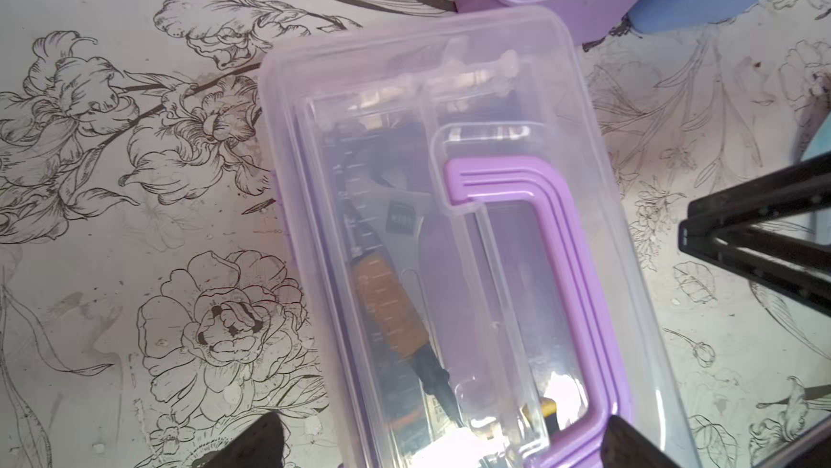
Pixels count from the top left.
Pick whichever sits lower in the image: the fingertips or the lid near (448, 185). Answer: the fingertips
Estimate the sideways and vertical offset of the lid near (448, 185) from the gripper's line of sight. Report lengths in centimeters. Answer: right 0.1; up 5.2
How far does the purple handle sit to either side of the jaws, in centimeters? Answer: right 2.3
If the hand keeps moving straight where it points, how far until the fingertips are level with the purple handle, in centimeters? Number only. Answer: 6.5
